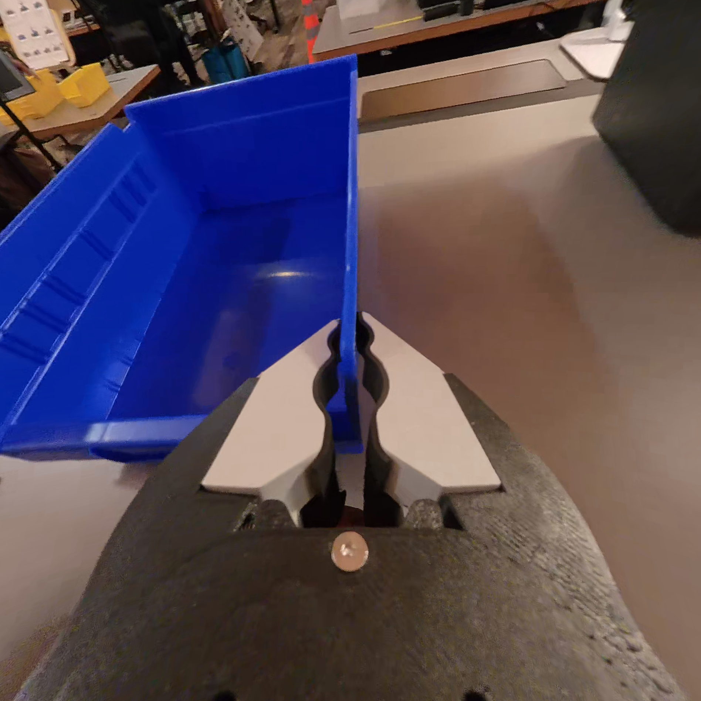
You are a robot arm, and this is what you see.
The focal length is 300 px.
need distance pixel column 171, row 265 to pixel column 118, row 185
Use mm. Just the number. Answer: 72
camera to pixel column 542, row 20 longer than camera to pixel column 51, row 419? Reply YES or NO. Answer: YES
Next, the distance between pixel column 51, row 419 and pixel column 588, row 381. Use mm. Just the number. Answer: 326
